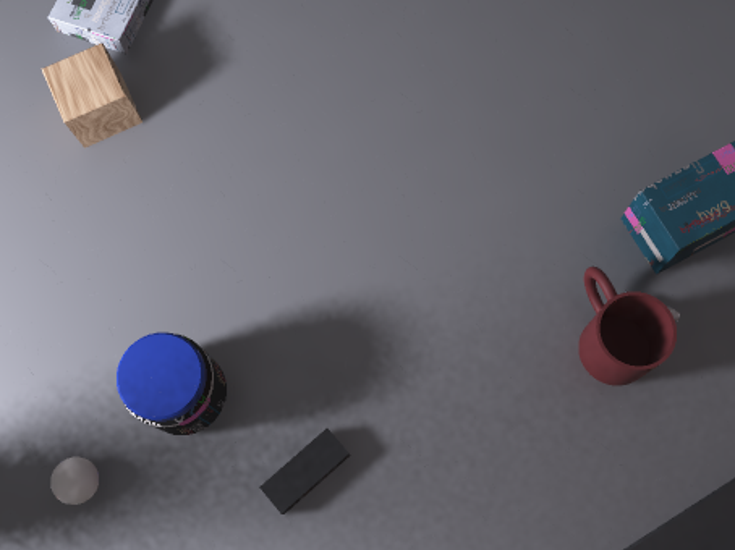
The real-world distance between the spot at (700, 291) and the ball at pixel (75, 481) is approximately 0.574 m.
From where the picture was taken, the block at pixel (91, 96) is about 0.869 m away.
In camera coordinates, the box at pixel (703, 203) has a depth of 0.805 m.
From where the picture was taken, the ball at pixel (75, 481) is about 0.797 m away.
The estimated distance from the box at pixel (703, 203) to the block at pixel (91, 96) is 0.554 m.
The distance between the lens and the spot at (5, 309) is 0.880 m.
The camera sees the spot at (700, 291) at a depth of 0.862 m.
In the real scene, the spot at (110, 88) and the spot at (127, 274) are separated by 0.173 m, point to point.
